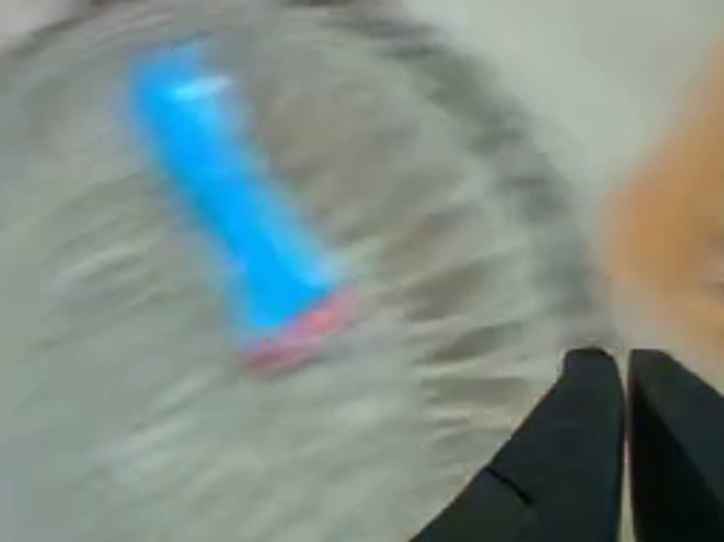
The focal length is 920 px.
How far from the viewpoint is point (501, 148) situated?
28.6 centimetres

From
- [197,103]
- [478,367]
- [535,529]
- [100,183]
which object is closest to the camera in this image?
[535,529]

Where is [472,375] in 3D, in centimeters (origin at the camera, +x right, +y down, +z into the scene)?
(3.5, 3.2, 28.6)

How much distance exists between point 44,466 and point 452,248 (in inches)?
7.92

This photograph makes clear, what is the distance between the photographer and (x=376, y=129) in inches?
12.27

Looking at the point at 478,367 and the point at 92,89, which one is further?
the point at 92,89

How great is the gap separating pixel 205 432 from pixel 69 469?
0.236 ft

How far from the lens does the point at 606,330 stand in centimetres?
26.4

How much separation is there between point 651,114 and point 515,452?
204 millimetres

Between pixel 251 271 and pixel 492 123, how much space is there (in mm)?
99

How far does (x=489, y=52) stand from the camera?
292mm

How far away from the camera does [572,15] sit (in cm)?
27.6

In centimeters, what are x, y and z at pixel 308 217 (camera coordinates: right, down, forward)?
(-1.7, -1.9, 32.6)

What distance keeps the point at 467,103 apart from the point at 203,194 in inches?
4.14

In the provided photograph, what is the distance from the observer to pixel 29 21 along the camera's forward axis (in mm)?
424

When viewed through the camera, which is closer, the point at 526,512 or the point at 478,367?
the point at 526,512

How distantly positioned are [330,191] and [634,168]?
0.11 m

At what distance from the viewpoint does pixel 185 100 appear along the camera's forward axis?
34.9 cm

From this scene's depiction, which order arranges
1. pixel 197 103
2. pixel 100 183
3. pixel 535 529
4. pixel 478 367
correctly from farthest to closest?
1. pixel 100 183
2. pixel 197 103
3. pixel 478 367
4. pixel 535 529

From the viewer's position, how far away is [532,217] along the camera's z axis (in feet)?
0.91

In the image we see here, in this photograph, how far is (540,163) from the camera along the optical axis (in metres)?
0.28

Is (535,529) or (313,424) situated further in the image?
(313,424)

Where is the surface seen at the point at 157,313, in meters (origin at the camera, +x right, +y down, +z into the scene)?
(-0.073, 0.015, 0.364)
